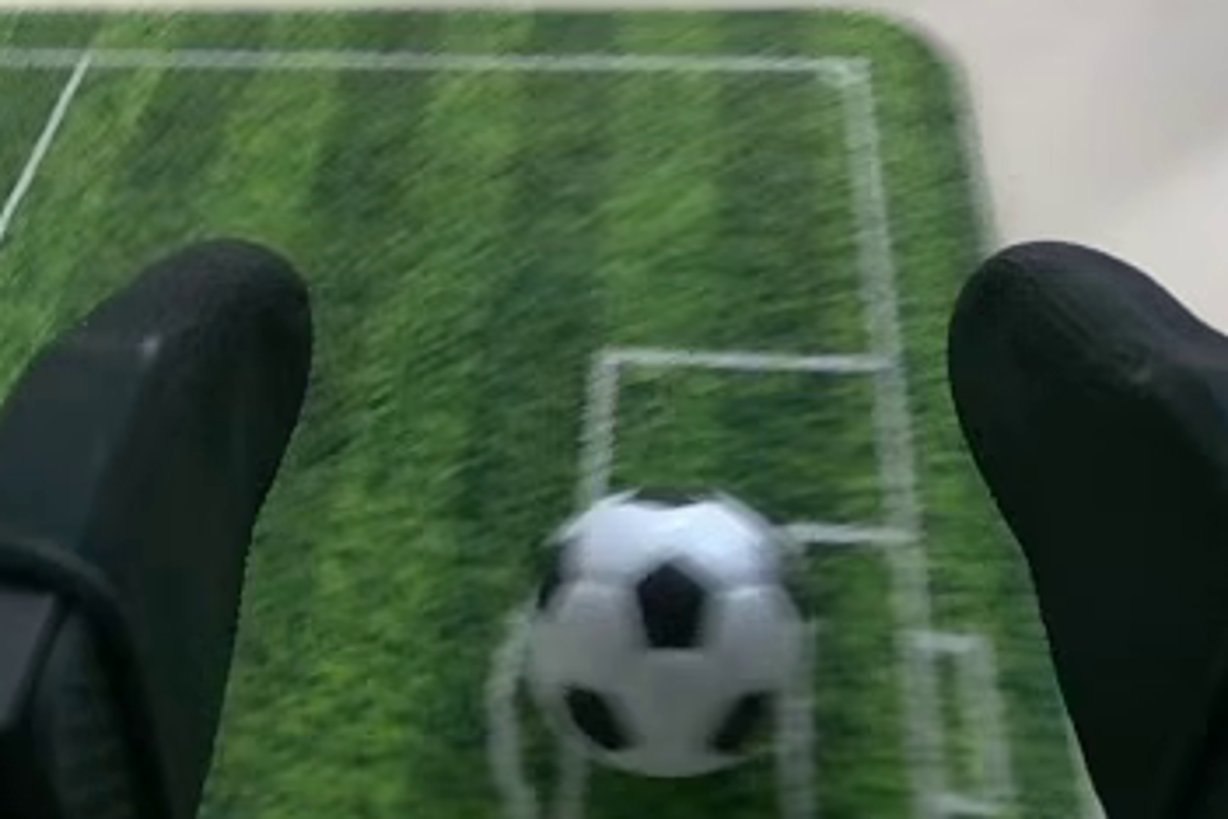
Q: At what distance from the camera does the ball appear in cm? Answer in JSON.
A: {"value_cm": 11.1}
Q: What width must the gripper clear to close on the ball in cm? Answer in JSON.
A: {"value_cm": 2.2}
